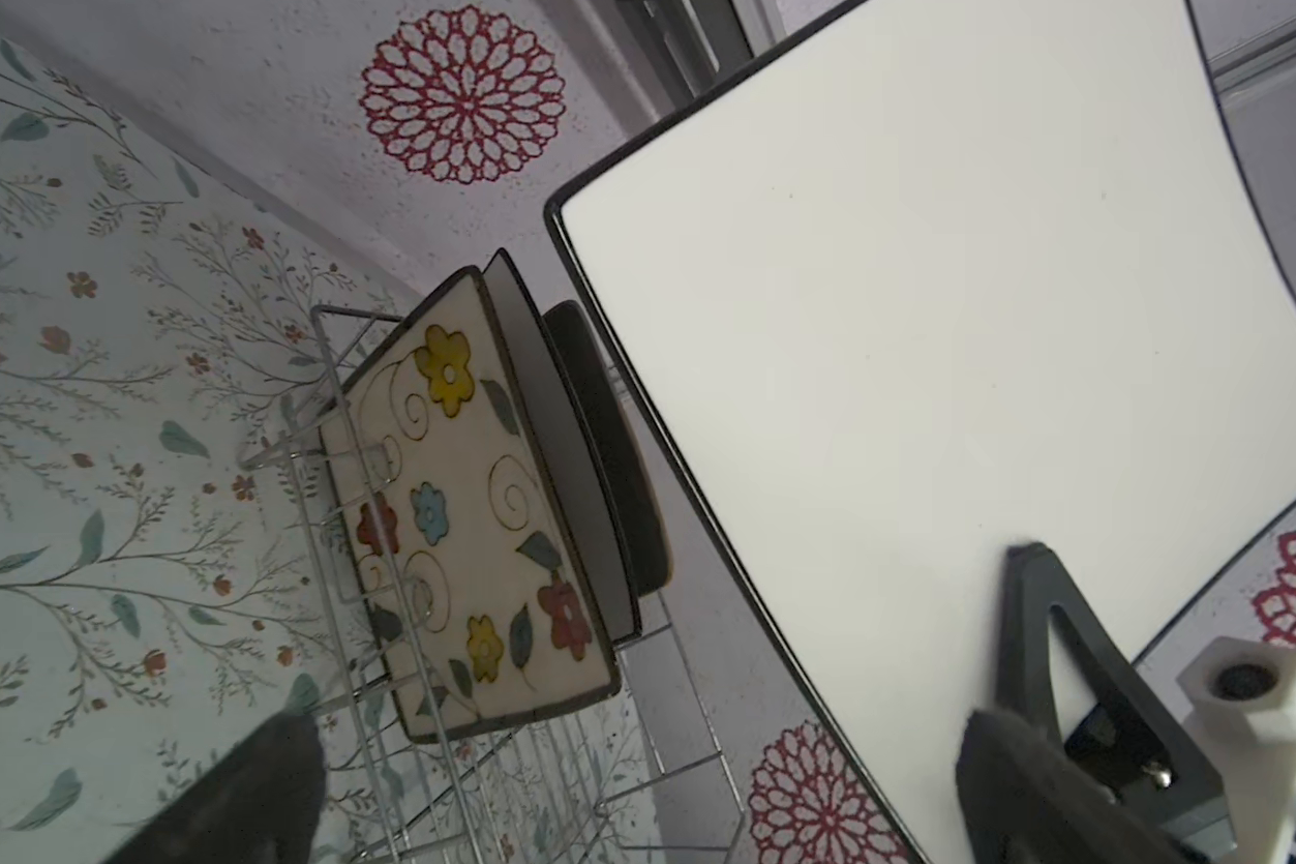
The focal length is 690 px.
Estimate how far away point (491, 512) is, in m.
0.38
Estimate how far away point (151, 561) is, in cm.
37.7
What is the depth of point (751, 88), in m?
0.18
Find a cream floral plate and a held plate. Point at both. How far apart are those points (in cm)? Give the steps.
Cream floral plate: pixel (460, 512), depth ≈ 39.7 cm
Held plate: pixel (944, 383), depth ≈ 20.7 cm
Gap in the image plane ≈ 20.8 cm
Depth gap = 39.7 − 20.7 = 19.0 cm
Total distance = √(gap in the image plane² + depth gap²) = √(20.8² + 19.0²) = 28.2 cm
